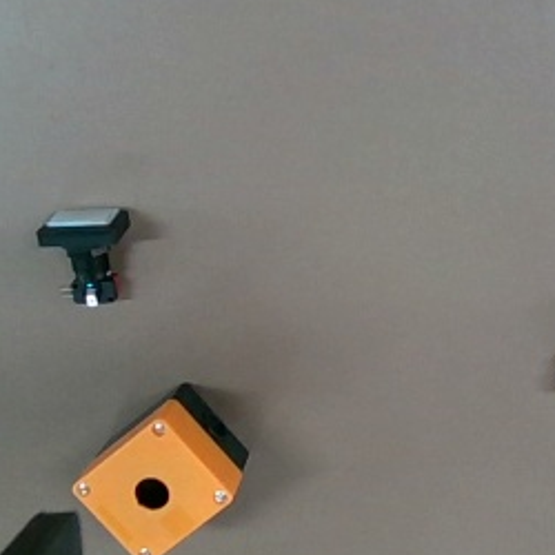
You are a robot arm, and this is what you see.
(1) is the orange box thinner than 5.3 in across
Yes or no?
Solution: Yes
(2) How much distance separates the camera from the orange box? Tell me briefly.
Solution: Estimated at 21.1 in.
